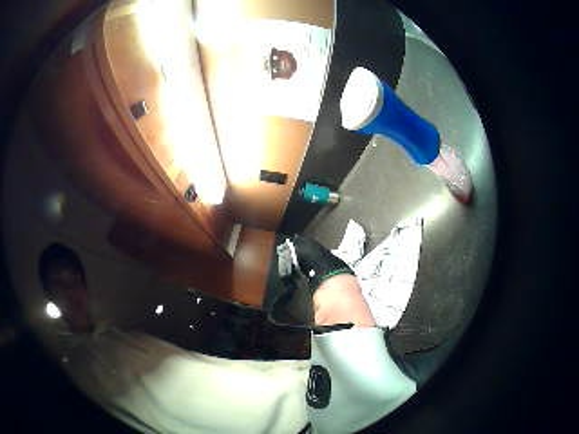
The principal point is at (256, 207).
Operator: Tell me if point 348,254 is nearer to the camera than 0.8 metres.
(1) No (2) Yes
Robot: (2) Yes
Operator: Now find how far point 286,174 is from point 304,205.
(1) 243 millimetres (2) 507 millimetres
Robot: (1) 243 millimetres
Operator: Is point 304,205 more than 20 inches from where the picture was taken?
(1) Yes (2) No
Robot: (1) Yes
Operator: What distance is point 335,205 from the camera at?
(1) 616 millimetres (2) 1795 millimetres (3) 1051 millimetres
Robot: (1) 616 millimetres
